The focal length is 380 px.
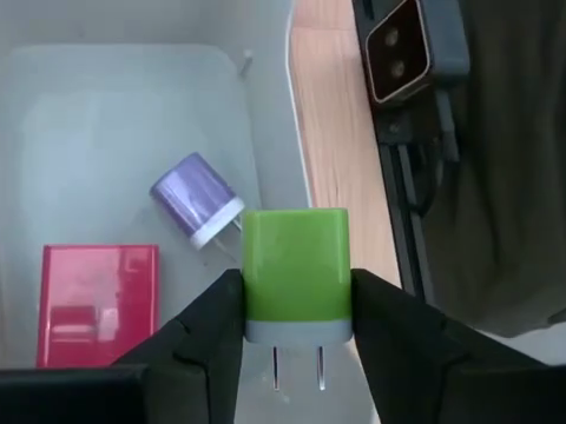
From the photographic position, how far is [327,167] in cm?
22.2

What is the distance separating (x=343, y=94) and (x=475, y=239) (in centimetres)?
34.9

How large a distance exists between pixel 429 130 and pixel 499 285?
0.365m

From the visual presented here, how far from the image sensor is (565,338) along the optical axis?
0.585 metres

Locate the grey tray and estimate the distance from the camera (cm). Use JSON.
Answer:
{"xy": [19, 140], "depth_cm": 17.3}

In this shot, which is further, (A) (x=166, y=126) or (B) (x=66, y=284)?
(A) (x=166, y=126)

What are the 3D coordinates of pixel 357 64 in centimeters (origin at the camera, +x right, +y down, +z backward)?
(4.5, -9.0, -23.7)

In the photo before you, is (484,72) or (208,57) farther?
(484,72)

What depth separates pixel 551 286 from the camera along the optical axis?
48.5 centimetres

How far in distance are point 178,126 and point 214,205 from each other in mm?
53

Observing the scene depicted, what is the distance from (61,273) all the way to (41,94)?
91 mm

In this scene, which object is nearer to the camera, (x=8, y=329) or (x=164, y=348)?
(x=164, y=348)

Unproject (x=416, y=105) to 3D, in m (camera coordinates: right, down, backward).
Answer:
(0.072, -0.058, -0.212)

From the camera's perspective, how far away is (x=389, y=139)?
0.232 meters

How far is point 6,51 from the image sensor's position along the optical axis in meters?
0.174

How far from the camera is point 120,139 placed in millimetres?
185

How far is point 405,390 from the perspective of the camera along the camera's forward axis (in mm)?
73

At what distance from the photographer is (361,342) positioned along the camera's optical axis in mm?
95
